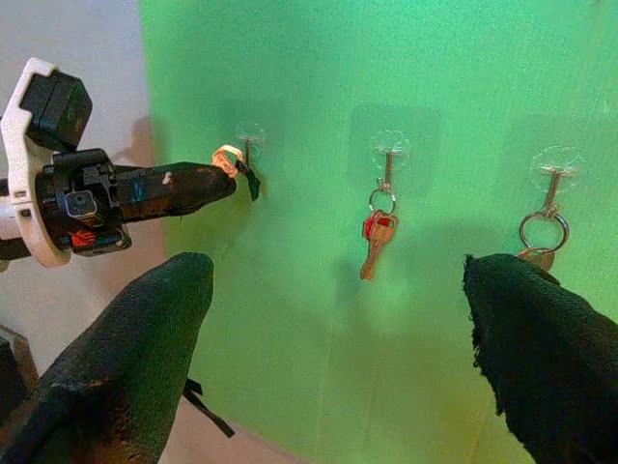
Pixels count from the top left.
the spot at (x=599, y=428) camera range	5.9 cm
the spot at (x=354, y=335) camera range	29.4 cm
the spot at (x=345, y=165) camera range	25.4 cm
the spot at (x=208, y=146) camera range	30.1 cm
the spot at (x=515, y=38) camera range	19.4 cm
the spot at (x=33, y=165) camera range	21.8 cm
